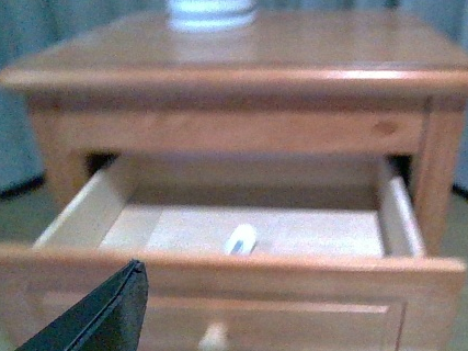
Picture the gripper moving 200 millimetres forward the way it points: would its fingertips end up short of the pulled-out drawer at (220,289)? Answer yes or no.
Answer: no
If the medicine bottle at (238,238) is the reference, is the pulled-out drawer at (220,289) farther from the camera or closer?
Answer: closer
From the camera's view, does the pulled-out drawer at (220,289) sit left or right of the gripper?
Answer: left
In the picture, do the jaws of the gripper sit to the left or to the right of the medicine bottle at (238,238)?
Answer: right
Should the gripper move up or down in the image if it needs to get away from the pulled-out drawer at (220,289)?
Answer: up
